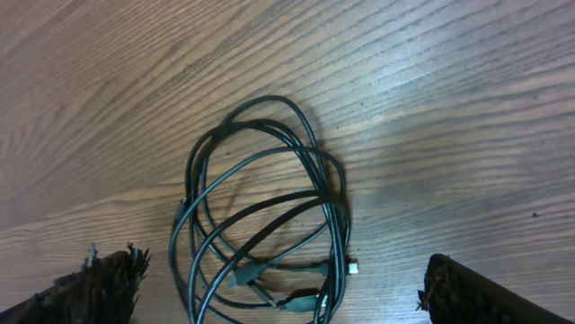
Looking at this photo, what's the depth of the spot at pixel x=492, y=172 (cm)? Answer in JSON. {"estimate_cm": 19.5}
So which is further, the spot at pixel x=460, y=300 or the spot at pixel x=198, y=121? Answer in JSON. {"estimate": "spot at pixel x=198, y=121"}
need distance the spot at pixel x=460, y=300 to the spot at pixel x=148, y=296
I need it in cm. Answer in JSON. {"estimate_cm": 35.2}
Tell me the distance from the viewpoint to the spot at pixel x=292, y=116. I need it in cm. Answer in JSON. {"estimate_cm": 24.0}
